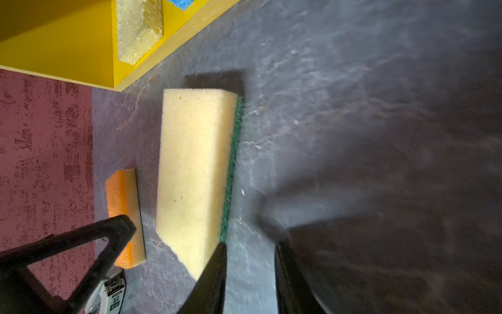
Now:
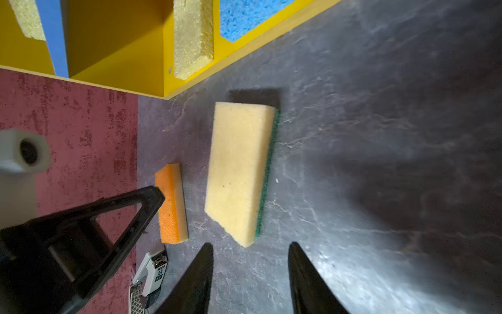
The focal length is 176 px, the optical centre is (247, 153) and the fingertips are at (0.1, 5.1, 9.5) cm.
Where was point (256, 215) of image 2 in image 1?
[216, 239]
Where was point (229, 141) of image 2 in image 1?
[180, 140]
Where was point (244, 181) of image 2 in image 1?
[198, 195]
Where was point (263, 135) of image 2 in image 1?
[220, 132]
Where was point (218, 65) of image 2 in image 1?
[170, 43]
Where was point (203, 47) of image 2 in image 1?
[147, 18]
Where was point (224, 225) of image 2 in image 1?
[176, 252]
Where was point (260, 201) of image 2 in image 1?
[221, 220]
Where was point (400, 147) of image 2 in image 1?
[411, 146]
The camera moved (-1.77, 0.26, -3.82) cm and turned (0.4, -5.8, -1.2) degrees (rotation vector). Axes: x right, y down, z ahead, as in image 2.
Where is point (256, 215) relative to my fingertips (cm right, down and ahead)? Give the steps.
Match in image 1: (216, 239)
Lens distortion: small
Without the rotation = (216, 239) rotated by (-0.4, 5.8, 1.2) degrees = (232, 239)
Parallax in x = 232 − 256 = -24 px
Pixels from centre = 232 − 247 = -15 px
Depth = (focal length × move right − pixels from centre × move ahead) / parallax = (176 × (-1.77) − (-15) × (-3.82)) / (-24) = (-311.52 − 57.3) / (-24) = -368.82 / (-24) = 15.4 cm
Right of the camera ≈ 0.8 cm
Down from the camera ≈ 5.0 cm
From the fingertips = (right, down, depth) − fingertips = (0.8, 5.0, 15.4) − (0.1, 5.1, 9.5) = (0.7, -0.1, 5.9) cm
Would closing now pinch that exact spot? no
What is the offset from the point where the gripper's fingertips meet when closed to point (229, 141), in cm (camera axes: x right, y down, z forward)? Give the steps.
Match in image 1: (180, 140)
Lens distortion: small
Without the rotation = (180, 140) rotated by (-0.4, 5.8, 1.2) degrees = (200, 140)
Parallax in x = 200 − 229 = -29 px
Pixels from centre = 200 − 247 = -47 px
Depth = (focal length × move right − pixels from centre × move ahead) / parallax = (176 × (-1.77) − (-47) × (-3.82)) / (-29) = (-311.52 − 179.54) / (-29) = -491.06 / (-29) = 16.9 cm
Right of the camera = (x − centre x) × depth / focal length = (229 − 247) × 16.9 / 176 = -1.7 cm
Down from the camera = (y − centre y) × depth / focal length = (141 − 153) × 16.9 / 176 = -1.2 cm
From the fingertips = (right, down, depth) − fingertips = (-1.7, -1.2, 16.9) − (0.1, 5.1, 9.5) = (-1.8, -6.3, 7.4) cm
Would closing now pinch that exact spot? no
